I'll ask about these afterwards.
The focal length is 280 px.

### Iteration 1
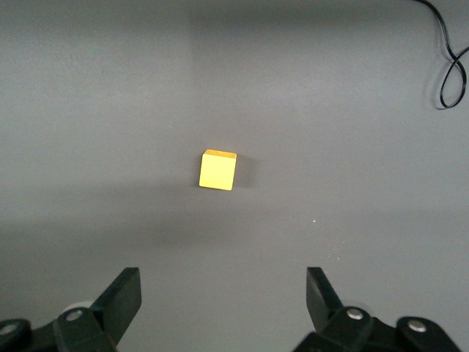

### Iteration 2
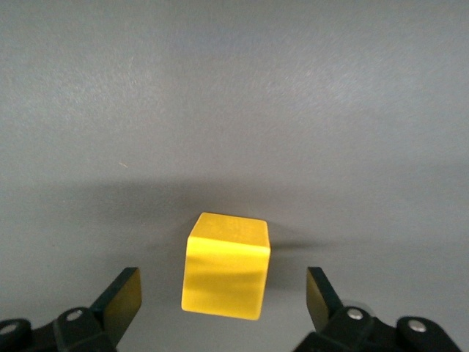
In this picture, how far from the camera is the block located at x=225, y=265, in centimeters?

about 16.7 cm

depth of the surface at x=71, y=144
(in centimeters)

about 20.7 cm

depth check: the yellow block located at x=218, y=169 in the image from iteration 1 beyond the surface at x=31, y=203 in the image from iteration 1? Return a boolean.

false

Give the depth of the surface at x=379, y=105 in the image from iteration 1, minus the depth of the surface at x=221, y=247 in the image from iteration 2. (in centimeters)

28.4 cm

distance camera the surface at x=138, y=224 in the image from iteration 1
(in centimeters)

about 49.9 cm

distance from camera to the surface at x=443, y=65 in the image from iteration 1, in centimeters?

about 43.5 cm

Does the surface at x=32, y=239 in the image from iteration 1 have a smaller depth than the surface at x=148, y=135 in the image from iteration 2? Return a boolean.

false

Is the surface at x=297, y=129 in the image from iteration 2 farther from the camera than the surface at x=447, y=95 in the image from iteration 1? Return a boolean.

false

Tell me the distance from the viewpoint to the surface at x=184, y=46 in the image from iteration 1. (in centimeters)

about 42.9 cm

